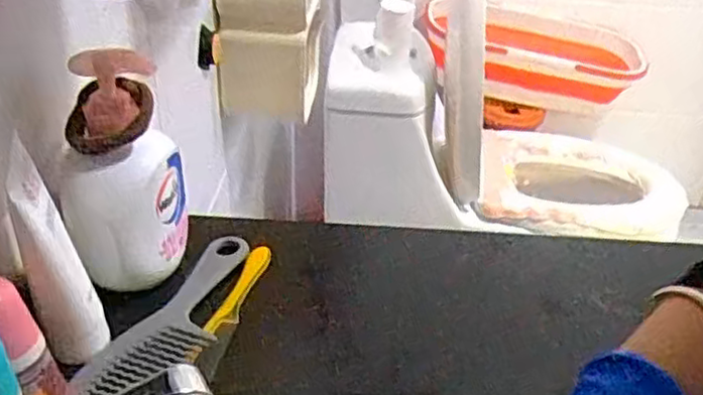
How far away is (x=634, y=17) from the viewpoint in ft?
5.822

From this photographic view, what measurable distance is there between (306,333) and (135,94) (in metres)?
0.212

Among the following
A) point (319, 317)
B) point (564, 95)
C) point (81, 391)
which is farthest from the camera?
point (564, 95)

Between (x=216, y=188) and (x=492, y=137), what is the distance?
1.920 ft

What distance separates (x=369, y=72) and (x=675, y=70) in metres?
0.981

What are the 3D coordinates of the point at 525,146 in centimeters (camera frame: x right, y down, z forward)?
(35.9, -10.5, 145.4)

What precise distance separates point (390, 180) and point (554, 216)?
304 mm

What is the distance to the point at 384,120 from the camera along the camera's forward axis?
120.7cm

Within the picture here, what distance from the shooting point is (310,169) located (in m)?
1.194

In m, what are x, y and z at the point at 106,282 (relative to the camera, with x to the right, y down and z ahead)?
(-0.171, 0.060, 0.497)

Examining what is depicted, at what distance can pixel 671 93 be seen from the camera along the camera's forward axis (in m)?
1.836

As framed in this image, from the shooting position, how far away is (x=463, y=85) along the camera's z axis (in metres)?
1.405

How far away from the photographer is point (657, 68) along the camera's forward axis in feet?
5.903

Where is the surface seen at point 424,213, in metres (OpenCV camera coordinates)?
(0.132, 0.028, 1.284)

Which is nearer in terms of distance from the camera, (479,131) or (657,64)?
(479,131)

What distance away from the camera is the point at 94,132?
465mm

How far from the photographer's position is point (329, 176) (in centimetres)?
122.2

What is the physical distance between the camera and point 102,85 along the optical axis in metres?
0.467

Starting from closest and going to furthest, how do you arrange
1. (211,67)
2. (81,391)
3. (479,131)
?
1. (81,391)
2. (211,67)
3. (479,131)

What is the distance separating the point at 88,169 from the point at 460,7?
0.979m

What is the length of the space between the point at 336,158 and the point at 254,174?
16.2 centimetres

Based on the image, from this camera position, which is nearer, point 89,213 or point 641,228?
point 89,213
